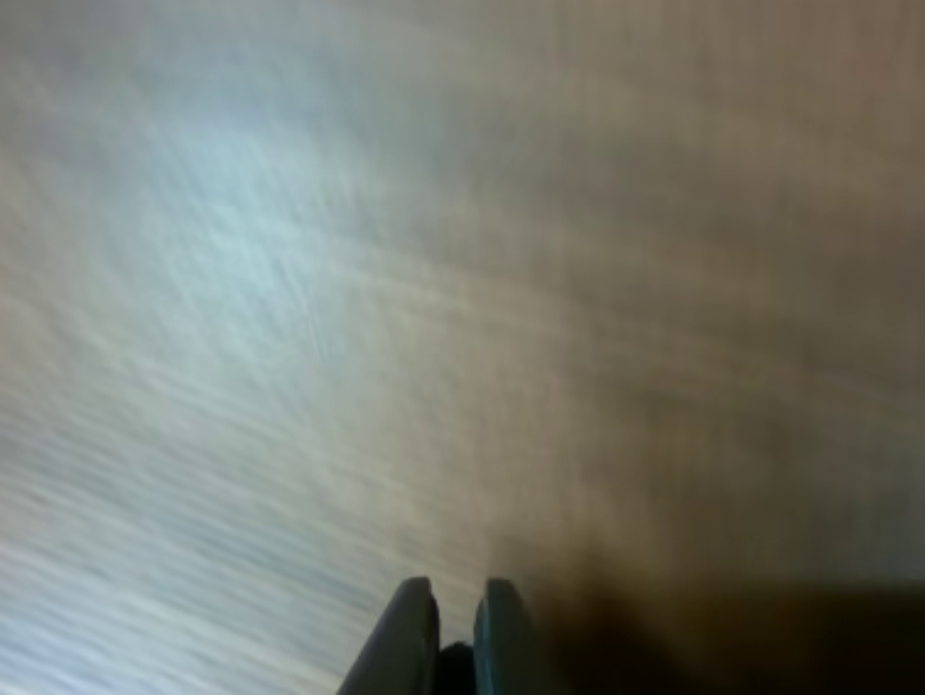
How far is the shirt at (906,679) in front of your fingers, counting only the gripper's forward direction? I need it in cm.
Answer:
2.1
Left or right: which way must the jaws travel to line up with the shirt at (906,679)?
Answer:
right
